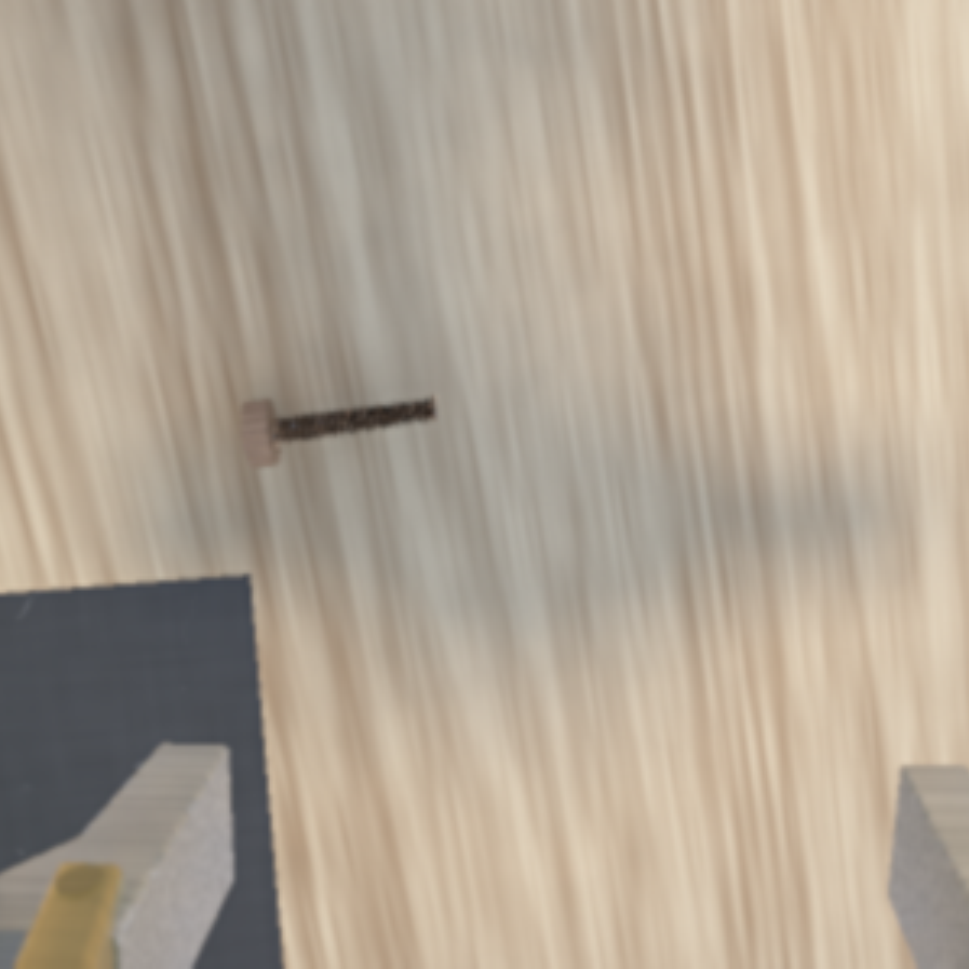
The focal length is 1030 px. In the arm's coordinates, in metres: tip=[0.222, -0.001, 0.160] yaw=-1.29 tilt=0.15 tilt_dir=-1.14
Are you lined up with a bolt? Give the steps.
Bolt: pixel (319, 426)
Going straight down, the gripper lands at: (505, 534)
Error right in the image: about -0.040 m
Error up in the image: about 0.029 m
Image right, in the arm's axes = (cos(yaw), sin(yaw)) = (cos(-1.29), sin(-1.29)) = (0.277, -0.961)
Image up, in the arm's axes = (-sin(yaw), cos(yaw)) = (0.961, 0.277)
Move = error right * image right + error up * image up = -0.040 * (0.277, -0.961) + 0.029 * (0.961, 0.277) = (0.017, 0.046) m
Target = tip + move = (0.222, -0.001) + (0.017, 0.046) = (0.239, 0.045) m
Distance to move = sqrt(0.017^2 + 0.046^2) = 0.049 m
Lined up (within 0.02 m)? 0.049 >= 0.02, so no
